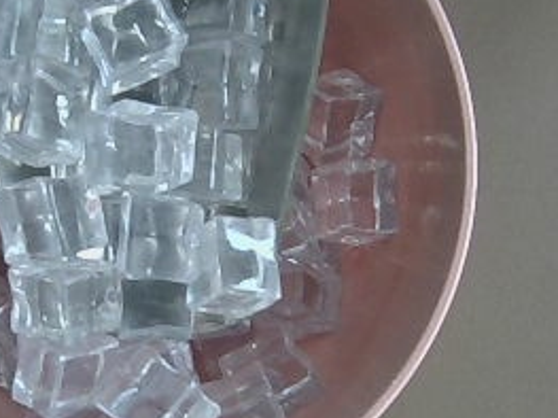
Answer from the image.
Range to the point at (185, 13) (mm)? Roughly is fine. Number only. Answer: 275
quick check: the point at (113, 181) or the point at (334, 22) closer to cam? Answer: point at (113, 181)
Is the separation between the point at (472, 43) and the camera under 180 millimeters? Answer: no
